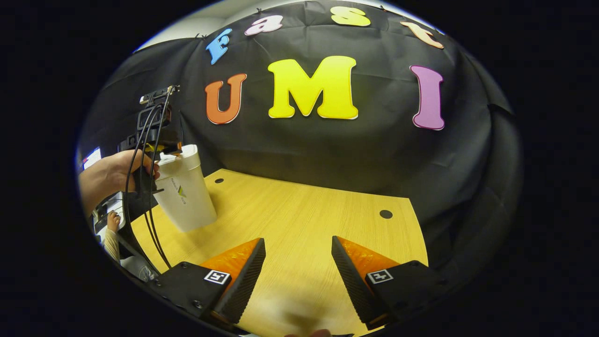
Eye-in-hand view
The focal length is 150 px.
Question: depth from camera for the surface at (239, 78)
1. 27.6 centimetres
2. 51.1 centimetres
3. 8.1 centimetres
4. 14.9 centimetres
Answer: 2. 51.1 centimetres

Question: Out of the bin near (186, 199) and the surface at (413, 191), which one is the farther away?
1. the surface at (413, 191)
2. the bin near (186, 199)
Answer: 1. the surface at (413, 191)

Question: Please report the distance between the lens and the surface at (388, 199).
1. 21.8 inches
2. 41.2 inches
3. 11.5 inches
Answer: 1. 21.8 inches

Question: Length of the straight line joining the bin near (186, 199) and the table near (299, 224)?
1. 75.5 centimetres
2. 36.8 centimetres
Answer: 2. 36.8 centimetres

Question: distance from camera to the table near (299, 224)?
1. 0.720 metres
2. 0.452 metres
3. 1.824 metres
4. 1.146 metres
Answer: 2. 0.452 metres

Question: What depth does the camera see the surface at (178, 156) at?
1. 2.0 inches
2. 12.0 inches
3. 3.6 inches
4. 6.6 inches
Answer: 2. 12.0 inches

